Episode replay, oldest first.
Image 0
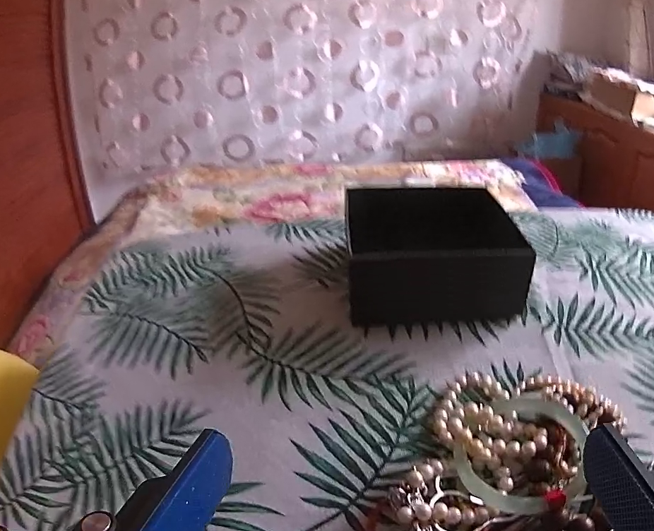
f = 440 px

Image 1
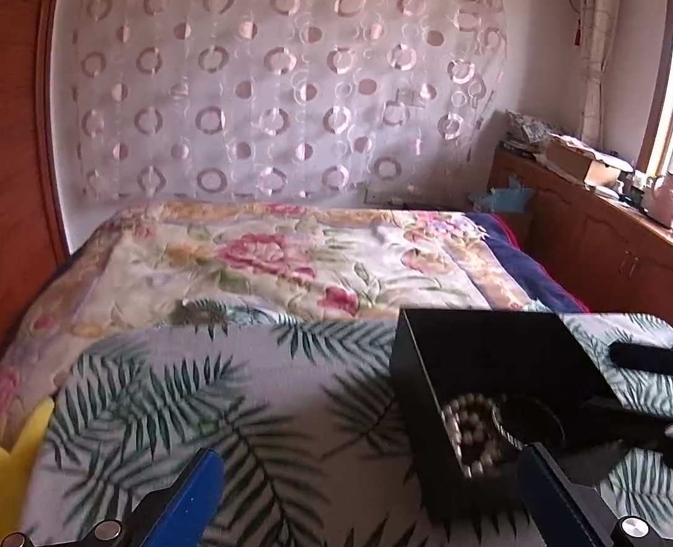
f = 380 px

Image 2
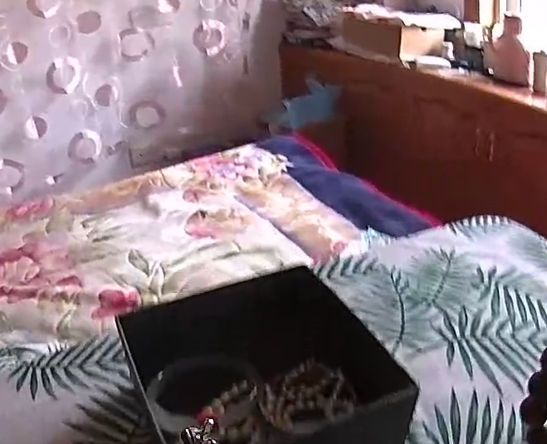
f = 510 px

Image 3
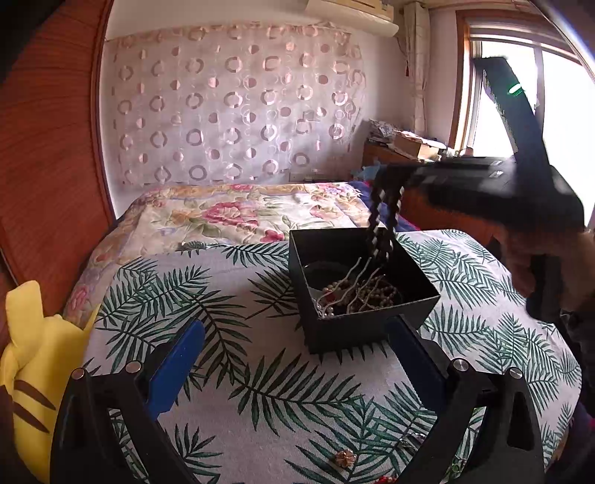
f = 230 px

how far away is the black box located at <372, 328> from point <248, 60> Approximately 205.5 cm.
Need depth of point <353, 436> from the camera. Approximately 13.3 cm.
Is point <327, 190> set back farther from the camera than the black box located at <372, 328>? Yes.
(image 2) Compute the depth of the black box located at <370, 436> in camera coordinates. Approximately 23.6 cm.
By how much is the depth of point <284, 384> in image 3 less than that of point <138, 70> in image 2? 183.6 cm.
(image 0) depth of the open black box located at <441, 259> Approximately 27.2 cm.
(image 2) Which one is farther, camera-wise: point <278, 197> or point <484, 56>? Point <484, 56>.
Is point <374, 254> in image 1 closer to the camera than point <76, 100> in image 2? Yes.
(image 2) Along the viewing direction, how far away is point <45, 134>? Approximately 189.9 cm.
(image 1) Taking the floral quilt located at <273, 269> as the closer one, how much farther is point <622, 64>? Approximately 47.1 cm.
